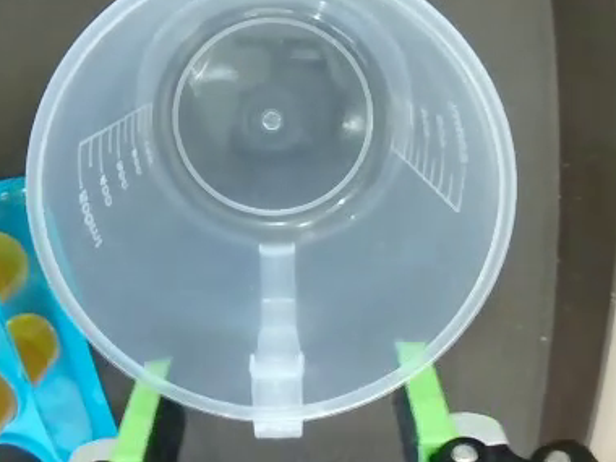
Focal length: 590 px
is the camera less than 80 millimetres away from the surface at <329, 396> no
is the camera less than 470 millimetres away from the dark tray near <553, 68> yes
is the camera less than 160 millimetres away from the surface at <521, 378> no
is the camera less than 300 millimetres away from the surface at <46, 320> yes
